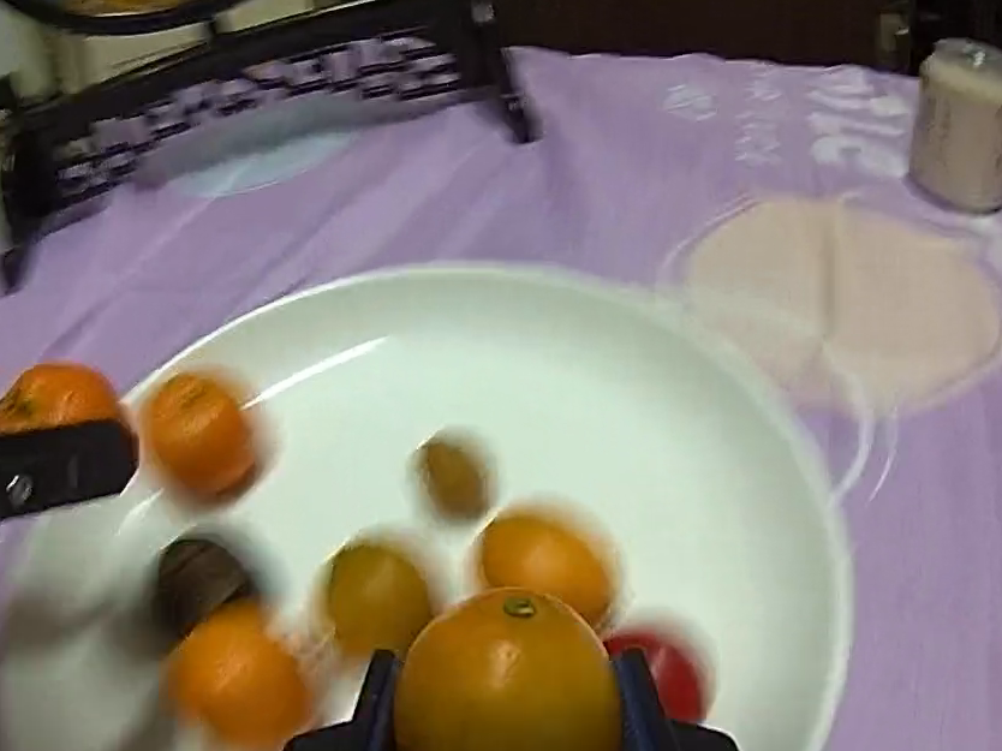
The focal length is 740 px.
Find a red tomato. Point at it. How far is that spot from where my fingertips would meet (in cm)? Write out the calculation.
Where the fingertips would meet: at (520, 689), depth ~ 12.9 cm
Red tomato: at (680, 684), depth ~ 16.7 cm
Forward = object depth - fingertip depth = 16.7 - 12.9 = 3.8 cm
Right of the fingertips ~ 3.8 cm
Down from the fingertips ~ 1.0 cm
Total distance = sqrt(forward**2 + right**2 + down**2) = sqrt(3.8**2 + 3.8**2 + 1.0**2) = 5.5 cm
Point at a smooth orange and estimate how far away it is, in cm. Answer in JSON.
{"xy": [507, 689], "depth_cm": 10.9}
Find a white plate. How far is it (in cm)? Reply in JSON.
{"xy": [607, 407], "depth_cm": 25.2}
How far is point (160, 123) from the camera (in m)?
0.434
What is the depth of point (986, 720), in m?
0.172
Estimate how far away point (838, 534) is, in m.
0.183
